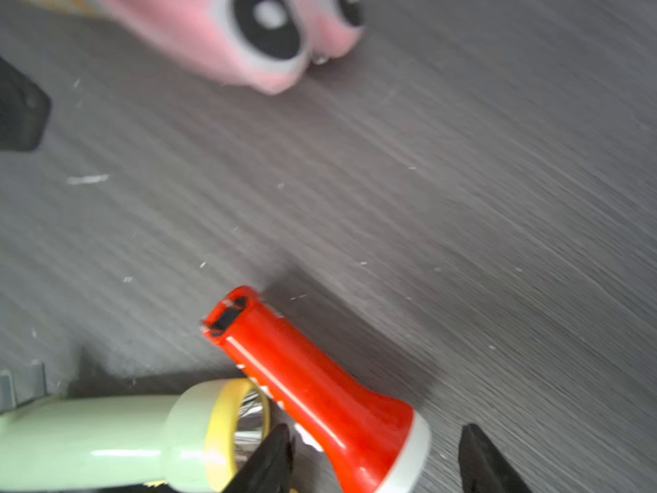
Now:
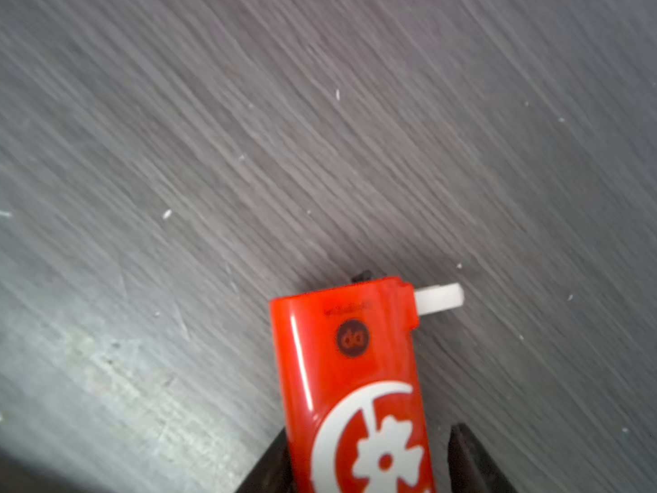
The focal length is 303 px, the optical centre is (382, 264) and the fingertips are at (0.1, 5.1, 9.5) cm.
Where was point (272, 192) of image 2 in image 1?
[254, 243]
